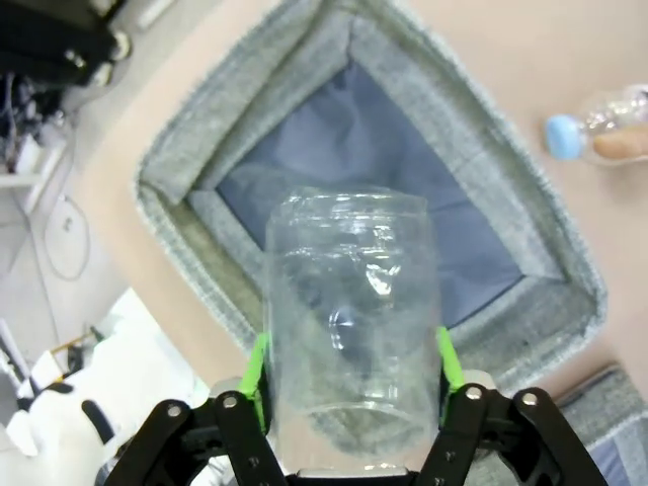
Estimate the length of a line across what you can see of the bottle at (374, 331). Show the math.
Physical size ≈ 5.3 cm
Endpoints: (267, 330), (436, 333)
Size in pixels = √((436 − 267)² + (333 − 330)²) = 169 px
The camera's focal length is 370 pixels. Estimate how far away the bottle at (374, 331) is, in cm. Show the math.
Distance = focal length × physical size ÷ size in pixels = 370 × 5.3 ÷ 169 = 11.6 cm
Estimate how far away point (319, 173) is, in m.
0.284
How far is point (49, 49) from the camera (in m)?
0.894
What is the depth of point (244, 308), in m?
0.274
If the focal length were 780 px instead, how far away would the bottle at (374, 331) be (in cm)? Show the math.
Distance = focal length × physical size ÷ size in pixels = 780 × 5.3 ÷ 169 = 24.5 cm
